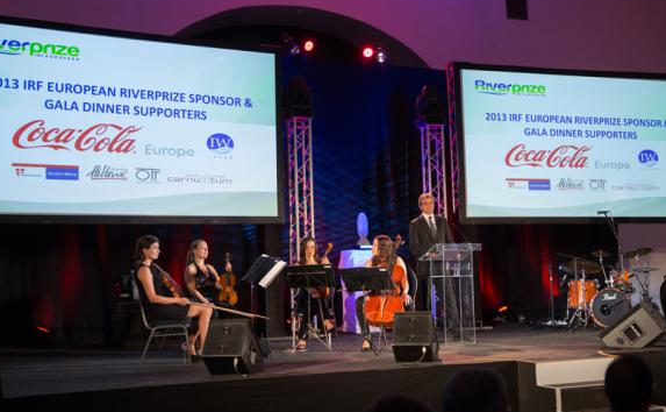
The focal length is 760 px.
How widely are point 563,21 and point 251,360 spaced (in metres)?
8.61

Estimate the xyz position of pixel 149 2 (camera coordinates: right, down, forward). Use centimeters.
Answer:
(-227, -251, 940)

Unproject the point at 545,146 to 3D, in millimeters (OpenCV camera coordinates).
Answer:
(2602, -732, 9322)

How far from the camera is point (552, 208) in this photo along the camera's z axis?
30.5 feet

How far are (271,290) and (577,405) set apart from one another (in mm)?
4273

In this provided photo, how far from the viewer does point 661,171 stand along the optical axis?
975cm

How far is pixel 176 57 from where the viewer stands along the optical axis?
8060mm

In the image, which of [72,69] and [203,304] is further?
[72,69]

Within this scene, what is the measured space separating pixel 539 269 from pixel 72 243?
6411 millimetres

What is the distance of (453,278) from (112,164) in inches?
141

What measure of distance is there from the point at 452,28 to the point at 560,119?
2.46m

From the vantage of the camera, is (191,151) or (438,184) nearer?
(191,151)

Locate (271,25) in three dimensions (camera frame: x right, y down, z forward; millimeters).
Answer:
(-859, -2520, 10600)

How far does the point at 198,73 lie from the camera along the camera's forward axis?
8.14m

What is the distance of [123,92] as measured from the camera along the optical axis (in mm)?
7763

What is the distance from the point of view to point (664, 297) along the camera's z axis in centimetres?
1049

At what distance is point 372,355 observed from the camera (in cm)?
625

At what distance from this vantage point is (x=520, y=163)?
30.2ft

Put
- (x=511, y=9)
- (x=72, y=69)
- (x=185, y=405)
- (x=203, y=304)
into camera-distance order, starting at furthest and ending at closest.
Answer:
(x=511, y=9) > (x=72, y=69) > (x=203, y=304) > (x=185, y=405)

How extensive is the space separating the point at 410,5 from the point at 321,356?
6239mm

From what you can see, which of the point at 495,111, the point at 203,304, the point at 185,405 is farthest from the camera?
the point at 495,111

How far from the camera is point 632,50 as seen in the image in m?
11.8

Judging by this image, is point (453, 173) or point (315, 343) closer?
point (315, 343)
